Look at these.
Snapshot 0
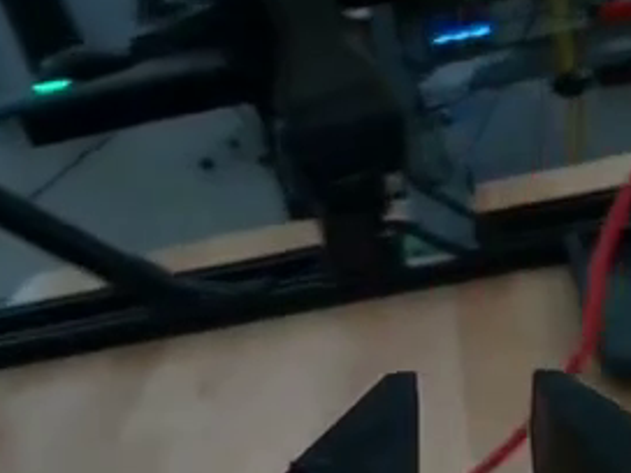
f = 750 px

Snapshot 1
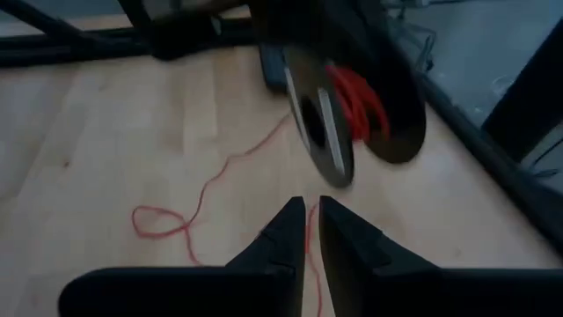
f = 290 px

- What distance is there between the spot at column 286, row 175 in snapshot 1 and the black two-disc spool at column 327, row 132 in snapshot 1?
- Looks like 0.207 m.
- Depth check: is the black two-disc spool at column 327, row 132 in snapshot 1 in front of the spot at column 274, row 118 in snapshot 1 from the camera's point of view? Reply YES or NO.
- YES
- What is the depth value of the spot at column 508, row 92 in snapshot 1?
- The spot at column 508, row 92 in snapshot 1 sits about 0.775 m away.
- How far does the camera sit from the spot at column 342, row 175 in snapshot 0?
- Roughly 0.506 m from the viewpoint.
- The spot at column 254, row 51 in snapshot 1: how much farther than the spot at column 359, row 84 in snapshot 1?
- Depth difference is 0.386 m.
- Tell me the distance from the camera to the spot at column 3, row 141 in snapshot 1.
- Maybe 0.355 m.
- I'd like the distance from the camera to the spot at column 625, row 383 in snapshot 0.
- 0.381 m from the camera.
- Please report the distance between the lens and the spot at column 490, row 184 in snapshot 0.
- Estimated at 0.672 m.
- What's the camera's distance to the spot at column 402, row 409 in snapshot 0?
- Approximately 0.089 m.
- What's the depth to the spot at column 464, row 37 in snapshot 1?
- Roughly 2.230 m.
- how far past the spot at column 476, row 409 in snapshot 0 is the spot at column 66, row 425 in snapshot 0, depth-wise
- Roughly 0.105 m.
